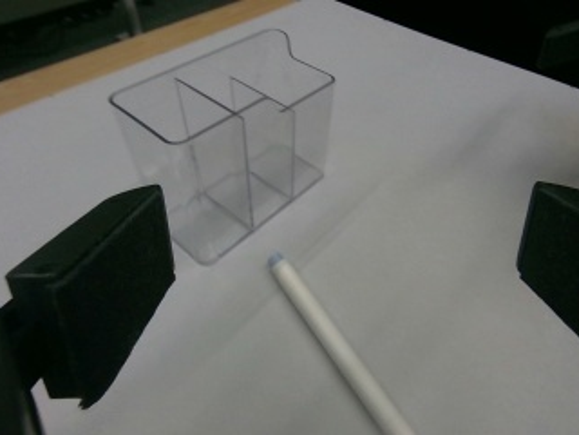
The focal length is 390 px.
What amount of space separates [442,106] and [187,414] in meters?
0.355

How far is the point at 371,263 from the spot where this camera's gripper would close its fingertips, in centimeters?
16.2

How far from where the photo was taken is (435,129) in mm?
366

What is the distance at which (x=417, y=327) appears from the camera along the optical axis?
0.767 ft

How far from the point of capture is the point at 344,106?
1.289 ft

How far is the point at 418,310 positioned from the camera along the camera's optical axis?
0.791 ft

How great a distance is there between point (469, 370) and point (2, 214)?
33.5 centimetres

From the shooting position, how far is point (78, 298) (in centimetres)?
6.5

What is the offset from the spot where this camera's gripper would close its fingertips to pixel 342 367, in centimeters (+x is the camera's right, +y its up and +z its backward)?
(1.2, -8.0, -10.4)

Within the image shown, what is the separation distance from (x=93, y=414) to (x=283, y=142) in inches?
7.18

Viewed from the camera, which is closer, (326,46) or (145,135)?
(145,135)

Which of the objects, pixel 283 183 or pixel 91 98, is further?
pixel 91 98

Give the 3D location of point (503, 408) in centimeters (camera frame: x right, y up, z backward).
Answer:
(11.5, -10.2, -20.1)

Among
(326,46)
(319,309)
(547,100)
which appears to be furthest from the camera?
(326,46)

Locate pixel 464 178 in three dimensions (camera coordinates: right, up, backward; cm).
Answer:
(14.7, 3.3, -32.0)

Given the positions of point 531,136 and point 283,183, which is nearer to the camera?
point 283,183

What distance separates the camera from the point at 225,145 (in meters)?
0.213

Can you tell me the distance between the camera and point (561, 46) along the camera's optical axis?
0.242 meters

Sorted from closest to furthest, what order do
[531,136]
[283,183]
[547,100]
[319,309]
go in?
[319,309] < [283,183] < [531,136] < [547,100]

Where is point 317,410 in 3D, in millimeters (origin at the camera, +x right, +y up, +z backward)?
(15, -101, -205)

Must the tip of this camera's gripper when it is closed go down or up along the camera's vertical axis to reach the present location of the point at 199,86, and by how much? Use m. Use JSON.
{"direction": "up", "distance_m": 0.086}

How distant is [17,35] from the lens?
181.2 cm

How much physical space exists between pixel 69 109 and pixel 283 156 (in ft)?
0.818

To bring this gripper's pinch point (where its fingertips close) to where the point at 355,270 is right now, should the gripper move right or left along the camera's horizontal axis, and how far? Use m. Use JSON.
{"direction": "right", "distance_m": 0.027}

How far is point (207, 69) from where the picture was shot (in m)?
0.253

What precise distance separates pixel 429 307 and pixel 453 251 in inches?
2.01

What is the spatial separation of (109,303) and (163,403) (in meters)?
0.162
